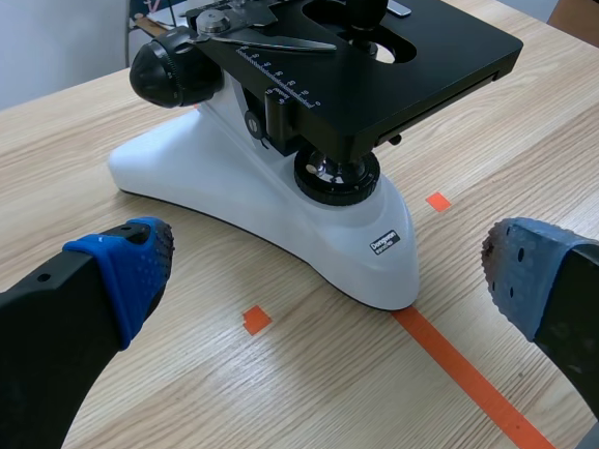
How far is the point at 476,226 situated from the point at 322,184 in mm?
180

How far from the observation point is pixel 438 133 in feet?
1.54

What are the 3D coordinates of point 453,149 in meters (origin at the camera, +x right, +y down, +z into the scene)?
(0.170, -0.083, 0.454)

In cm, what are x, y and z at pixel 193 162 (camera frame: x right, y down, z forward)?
(-8.9, -5.2, 34.5)

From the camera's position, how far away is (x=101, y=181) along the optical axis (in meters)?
0.40

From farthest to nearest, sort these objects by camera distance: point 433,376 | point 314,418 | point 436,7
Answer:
point 433,376 → point 314,418 → point 436,7

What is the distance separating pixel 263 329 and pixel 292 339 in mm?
24

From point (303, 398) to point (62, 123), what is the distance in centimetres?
39.6

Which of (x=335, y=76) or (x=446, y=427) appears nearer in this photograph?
(x=335, y=76)

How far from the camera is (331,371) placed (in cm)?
29.7

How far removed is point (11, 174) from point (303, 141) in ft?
1.00

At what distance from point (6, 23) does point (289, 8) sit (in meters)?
1.30

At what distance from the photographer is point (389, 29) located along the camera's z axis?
0.24m

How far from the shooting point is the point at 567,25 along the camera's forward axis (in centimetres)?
92.9

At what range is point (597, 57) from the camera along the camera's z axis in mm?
588

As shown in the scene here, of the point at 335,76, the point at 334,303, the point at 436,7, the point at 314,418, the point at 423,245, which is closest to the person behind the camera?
the point at 335,76

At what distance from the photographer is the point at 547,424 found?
0.28 metres

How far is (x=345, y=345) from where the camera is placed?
1.017 feet

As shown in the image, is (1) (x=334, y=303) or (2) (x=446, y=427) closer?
(2) (x=446, y=427)

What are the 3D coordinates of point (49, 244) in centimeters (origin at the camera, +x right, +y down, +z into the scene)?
(-22.1, 1.8, 35.5)

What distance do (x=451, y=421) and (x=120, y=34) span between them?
1493 mm

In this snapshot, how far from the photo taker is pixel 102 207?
38.3cm

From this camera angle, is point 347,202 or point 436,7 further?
point 347,202
